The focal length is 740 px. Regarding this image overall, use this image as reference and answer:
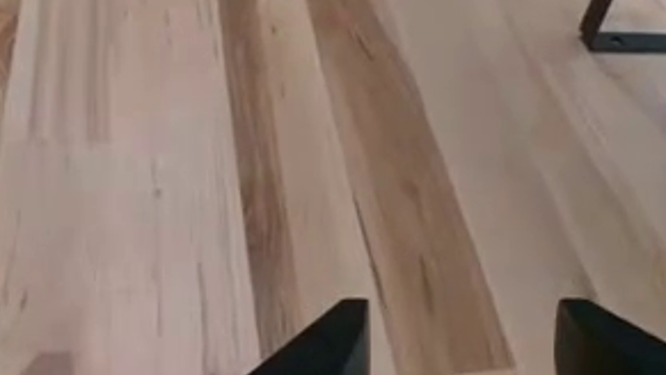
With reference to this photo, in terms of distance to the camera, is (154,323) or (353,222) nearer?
(154,323)

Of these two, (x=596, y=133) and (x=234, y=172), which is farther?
(x=596, y=133)

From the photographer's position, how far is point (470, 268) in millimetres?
286

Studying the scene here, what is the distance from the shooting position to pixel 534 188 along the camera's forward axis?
0.321 meters

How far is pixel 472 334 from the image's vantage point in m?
0.266

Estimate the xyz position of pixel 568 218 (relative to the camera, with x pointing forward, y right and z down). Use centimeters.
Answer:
(31.2, 10.1, 1.3)

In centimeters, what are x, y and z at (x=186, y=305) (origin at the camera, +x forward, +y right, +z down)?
(26.0, -4.9, 4.0)

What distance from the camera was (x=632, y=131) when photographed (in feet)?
1.172

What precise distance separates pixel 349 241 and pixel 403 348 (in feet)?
0.162

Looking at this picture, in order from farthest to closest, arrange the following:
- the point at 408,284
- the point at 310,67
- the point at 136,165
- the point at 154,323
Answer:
the point at 310,67 > the point at 136,165 > the point at 408,284 > the point at 154,323

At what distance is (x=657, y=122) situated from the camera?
14.33 inches

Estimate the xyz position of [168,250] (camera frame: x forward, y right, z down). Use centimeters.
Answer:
(27.5, -5.8, 2.3)

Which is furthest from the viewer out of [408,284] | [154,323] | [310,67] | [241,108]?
[310,67]

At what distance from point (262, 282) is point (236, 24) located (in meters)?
0.150

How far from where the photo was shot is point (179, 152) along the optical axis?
0.308 meters

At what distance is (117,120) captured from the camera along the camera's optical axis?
31.5cm

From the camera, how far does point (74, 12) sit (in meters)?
0.358

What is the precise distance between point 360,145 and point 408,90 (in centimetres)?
4.7

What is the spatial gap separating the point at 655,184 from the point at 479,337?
0.130 meters

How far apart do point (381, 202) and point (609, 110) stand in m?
0.140

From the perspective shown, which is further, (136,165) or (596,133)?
(596,133)

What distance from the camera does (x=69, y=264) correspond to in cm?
26.6

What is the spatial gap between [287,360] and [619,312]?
230mm
